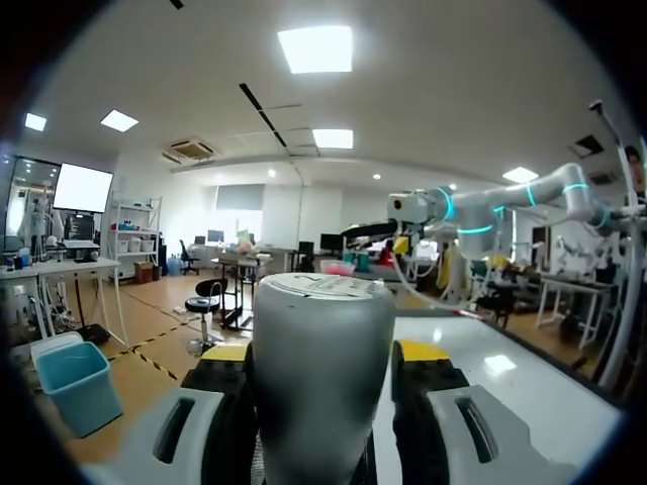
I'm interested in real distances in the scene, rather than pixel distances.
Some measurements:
As the crow flies, the point at (481, 164) to the point at (344, 155) is 2.64 m.
The distance from the camera to the point at (453, 211) is 0.48 m.
The distance from the camera to the point at (276, 114) is 2.38 m.
The point at (481, 164) has a depth from the camera of 2.96 m.
Between the point at (453, 211) and the point at (408, 230), the distance is 0.17 m.
Going straight from the point at (322, 302) to the point at (276, 114) covers 3.02 m.
Of the point at (344, 155) and the point at (322, 302), the one with the larger depth is the point at (344, 155).
